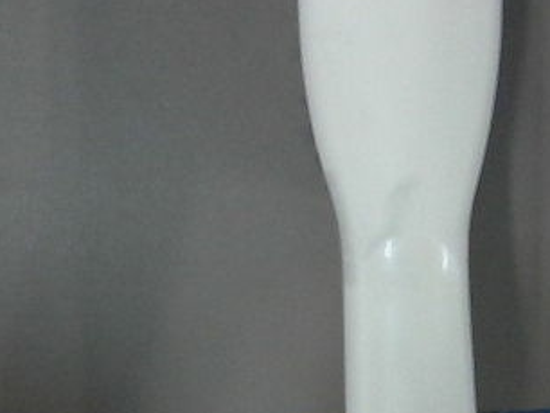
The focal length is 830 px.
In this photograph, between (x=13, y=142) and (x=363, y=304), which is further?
(x=13, y=142)

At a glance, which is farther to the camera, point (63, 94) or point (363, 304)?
point (63, 94)

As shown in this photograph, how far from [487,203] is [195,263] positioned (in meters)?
0.08

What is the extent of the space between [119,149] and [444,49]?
9.1cm

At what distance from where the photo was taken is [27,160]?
0.693 feet

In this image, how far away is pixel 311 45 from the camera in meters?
0.16

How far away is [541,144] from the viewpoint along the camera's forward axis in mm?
211

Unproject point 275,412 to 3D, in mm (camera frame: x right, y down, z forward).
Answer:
(0, 53, 213)

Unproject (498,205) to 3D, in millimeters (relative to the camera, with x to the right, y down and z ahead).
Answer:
(57, 0, 211)

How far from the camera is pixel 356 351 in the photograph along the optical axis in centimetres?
14.8

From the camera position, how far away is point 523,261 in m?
0.21

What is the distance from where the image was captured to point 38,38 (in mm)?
210

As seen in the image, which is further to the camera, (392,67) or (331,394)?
(331,394)

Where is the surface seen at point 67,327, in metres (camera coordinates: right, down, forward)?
(-0.052, 0.031, 0.213)

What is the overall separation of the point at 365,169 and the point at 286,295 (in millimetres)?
67

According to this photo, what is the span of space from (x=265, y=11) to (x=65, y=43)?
0.160 ft

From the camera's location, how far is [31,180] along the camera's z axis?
0.694ft

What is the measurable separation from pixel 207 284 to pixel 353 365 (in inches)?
2.80

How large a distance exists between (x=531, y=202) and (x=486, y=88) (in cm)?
6.4

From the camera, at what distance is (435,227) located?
150mm

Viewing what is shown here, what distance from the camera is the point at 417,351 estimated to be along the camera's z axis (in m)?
0.14
